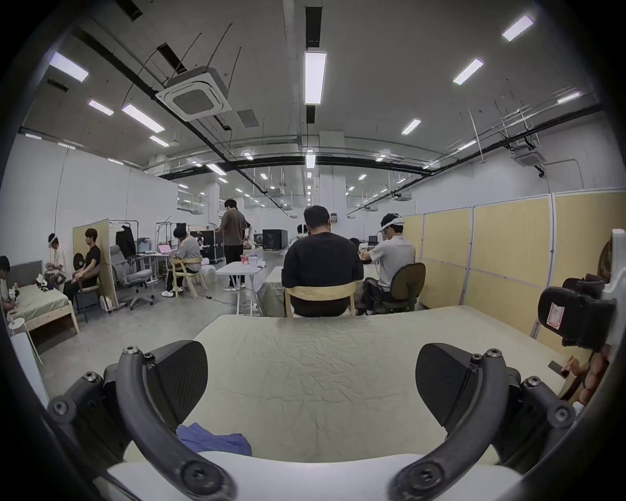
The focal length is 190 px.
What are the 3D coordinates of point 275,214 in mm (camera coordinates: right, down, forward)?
(-1595, -1548, 7612)

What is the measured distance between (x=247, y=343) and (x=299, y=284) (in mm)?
511

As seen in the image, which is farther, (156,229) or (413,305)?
(156,229)

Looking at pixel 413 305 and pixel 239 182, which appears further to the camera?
pixel 239 182

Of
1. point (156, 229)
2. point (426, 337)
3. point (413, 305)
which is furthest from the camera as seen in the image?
point (156, 229)

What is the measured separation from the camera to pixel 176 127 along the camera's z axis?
12.696ft

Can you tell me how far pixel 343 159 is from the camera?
601.1 centimetres

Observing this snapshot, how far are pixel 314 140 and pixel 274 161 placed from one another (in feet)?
6.129

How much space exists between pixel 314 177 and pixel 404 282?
608.4 cm

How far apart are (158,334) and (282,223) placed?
6.531 meters

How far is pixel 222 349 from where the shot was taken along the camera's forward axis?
790mm

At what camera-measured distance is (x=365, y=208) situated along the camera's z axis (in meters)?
6.950

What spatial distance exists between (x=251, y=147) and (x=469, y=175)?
798.6 centimetres

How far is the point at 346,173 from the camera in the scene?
6850 millimetres

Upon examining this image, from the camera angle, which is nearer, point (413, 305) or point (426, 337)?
point (426, 337)

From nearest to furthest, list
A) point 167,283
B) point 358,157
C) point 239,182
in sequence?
point 167,283 → point 358,157 → point 239,182

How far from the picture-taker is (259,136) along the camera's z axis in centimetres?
612.9

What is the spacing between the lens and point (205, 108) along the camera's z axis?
2208 mm

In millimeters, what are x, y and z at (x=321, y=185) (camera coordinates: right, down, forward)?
(312, -2453, 6604)

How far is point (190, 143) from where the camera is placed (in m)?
4.976

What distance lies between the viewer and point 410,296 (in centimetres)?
164.8

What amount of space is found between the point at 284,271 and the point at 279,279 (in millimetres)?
1117

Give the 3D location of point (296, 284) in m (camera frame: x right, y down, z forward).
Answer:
(-0.113, 0.219, 1.212)
